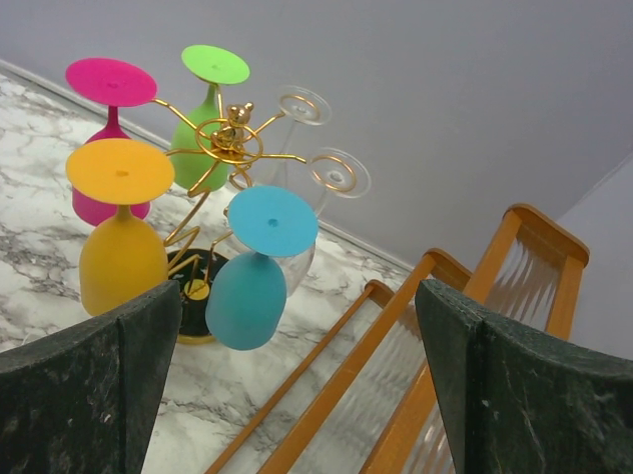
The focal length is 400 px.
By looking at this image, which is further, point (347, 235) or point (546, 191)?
point (347, 235)

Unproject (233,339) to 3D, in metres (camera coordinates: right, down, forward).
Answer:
(-0.084, 0.104, 0.399)

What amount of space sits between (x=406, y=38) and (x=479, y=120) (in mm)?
161

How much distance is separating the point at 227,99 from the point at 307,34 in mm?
190

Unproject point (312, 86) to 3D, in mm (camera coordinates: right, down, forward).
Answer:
(-6, -241, 629)

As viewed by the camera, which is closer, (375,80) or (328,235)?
(375,80)

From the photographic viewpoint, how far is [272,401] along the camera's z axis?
1.677 feet

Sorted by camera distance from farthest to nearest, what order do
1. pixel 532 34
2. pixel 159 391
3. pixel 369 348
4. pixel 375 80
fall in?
pixel 375 80
pixel 532 34
pixel 369 348
pixel 159 391

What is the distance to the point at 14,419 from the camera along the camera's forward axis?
0.064 metres

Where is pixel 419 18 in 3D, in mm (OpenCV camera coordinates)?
(137, -291, 521)

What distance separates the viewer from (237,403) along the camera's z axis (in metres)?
0.517

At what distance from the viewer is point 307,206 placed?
34.3cm

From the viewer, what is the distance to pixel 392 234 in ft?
2.540

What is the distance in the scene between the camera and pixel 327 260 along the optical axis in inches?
28.75

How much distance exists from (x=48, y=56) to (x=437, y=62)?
2.359 feet

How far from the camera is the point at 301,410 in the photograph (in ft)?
1.764

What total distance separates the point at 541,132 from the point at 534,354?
593 millimetres

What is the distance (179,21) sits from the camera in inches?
24.69

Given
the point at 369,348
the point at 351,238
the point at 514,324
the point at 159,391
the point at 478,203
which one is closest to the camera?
the point at 514,324

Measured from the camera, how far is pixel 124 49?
69.0 centimetres

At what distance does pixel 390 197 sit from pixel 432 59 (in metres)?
0.248

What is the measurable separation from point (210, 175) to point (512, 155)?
1.497 ft

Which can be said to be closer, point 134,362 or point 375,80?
point 134,362
